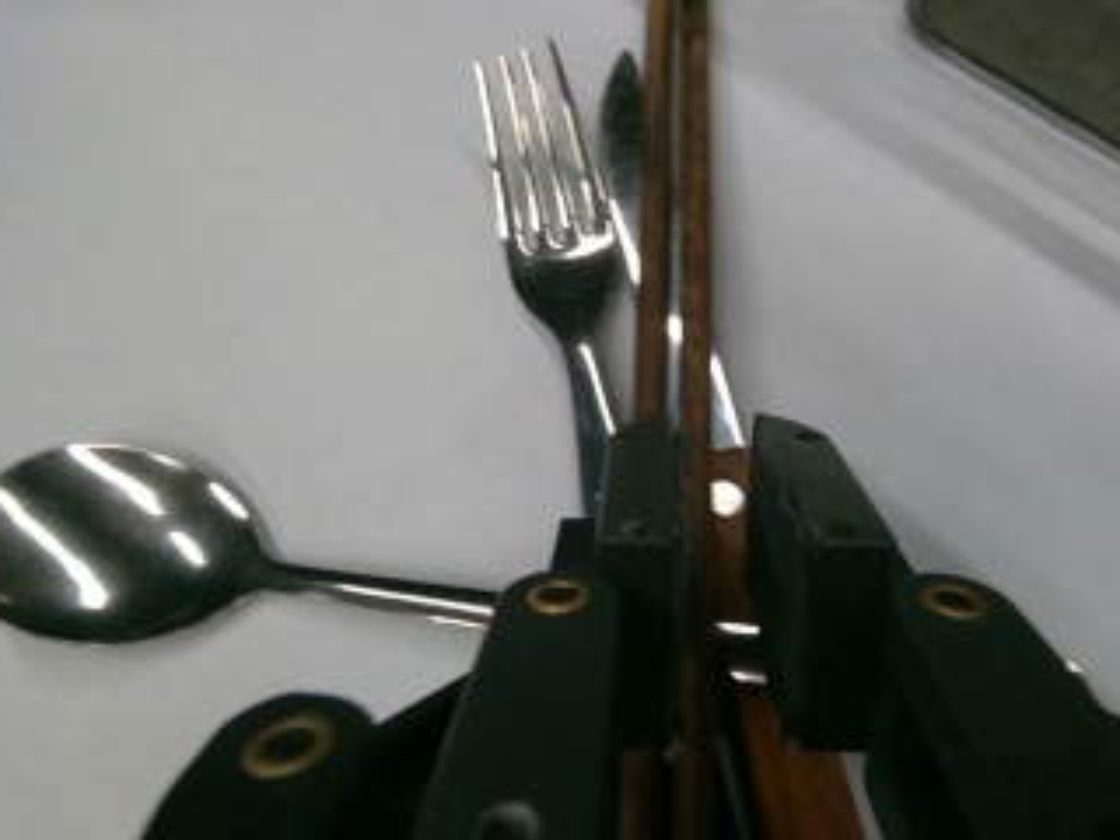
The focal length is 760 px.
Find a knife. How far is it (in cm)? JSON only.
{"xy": [624, 138], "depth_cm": 17.2}
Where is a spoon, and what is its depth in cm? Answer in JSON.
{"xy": [110, 540], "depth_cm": 13.4}
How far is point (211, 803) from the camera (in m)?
0.051
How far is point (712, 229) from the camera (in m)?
0.163
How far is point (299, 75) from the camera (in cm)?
19.8
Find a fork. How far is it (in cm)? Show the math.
Pixel: (558, 232)
Edge pixels: (519, 293), (620, 265)
Apparent span = √((620 − 519)² + (293 − 265)²) = 105 px
Real span ≈ 2.2 cm
Depth = focal length × real span ÷ apparent span = 760 × 2.2 ÷ 105 = 15.9 cm
